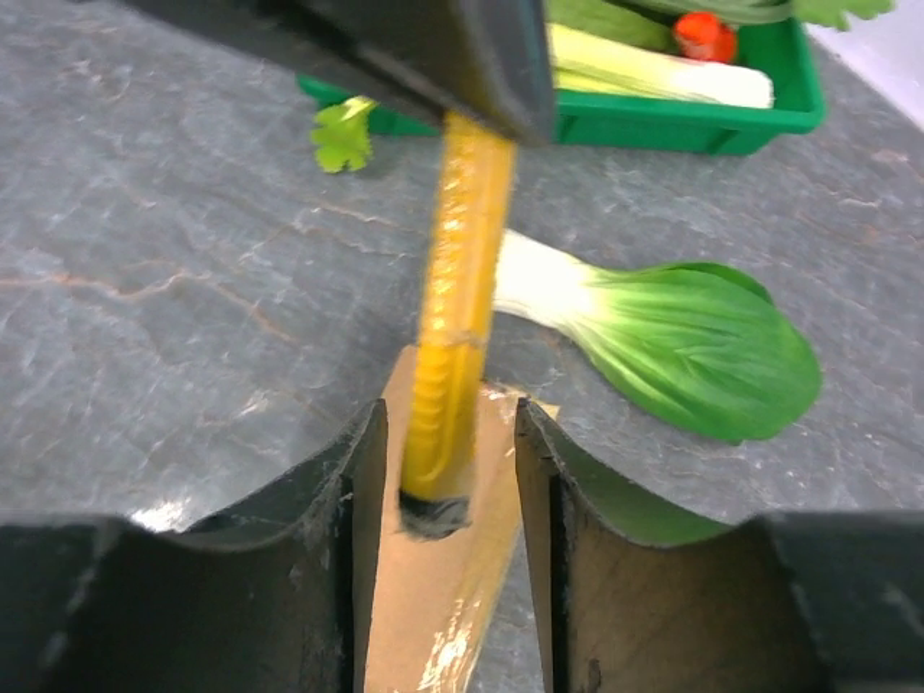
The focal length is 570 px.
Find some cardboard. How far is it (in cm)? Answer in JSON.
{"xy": [438, 588], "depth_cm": 27.6}
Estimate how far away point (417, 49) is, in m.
0.077
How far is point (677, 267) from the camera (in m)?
0.344
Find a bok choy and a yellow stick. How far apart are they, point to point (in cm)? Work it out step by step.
Bok choy: at (690, 338), depth ≈ 32.4 cm
Yellow stick: at (472, 198), depth ≈ 11.6 cm
Offset across the image ≈ 13.3 cm
Depth offset = 32.4 − 11.6 = 20.8 cm
Total distance = √(offset across the image² + depth offset²) = √(13.3² + 20.8²) = 24.7 cm
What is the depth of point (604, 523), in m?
0.073
